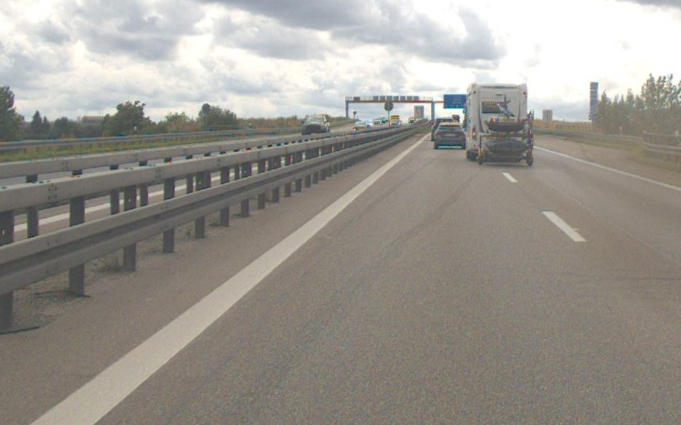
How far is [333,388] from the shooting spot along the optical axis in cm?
797

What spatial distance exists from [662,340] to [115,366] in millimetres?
3775

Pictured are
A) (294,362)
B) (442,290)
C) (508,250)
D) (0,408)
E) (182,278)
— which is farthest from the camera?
(508,250)

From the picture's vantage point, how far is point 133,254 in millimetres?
14229

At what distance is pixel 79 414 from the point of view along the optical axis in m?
7.40

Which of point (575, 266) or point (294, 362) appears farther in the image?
point (575, 266)

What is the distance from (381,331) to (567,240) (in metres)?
8.00

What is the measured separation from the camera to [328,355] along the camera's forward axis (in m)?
9.14

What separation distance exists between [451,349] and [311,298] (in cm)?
284

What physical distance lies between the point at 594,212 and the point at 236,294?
1211 centimetres

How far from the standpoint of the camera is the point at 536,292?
40.4 feet

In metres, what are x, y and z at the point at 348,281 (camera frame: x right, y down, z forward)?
(0.08, 0.63, 13.28)

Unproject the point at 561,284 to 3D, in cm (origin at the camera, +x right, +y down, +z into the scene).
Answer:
(210, 66, 1291)

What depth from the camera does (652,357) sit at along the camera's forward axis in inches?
349

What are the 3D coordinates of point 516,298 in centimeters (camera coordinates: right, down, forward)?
(154, 72, 1190)

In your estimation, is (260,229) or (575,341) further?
(260,229)

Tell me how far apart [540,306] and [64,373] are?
435cm

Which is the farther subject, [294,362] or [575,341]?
[575,341]

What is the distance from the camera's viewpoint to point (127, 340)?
9.84m

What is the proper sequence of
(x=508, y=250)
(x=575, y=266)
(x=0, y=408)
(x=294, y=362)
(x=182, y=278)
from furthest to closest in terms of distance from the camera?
(x=508, y=250) → (x=575, y=266) → (x=182, y=278) → (x=294, y=362) → (x=0, y=408)

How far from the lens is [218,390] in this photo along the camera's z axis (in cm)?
793

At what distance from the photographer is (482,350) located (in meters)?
9.12

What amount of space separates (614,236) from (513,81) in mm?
33488
